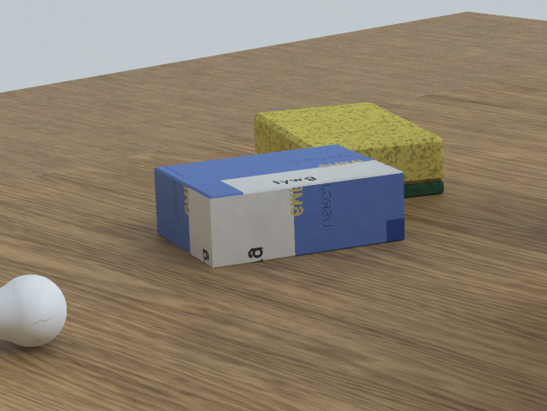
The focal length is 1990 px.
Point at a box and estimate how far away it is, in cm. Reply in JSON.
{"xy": [279, 205], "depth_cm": 79.3}
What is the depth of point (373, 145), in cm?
88.1
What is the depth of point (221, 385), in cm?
64.9
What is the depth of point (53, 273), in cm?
79.0
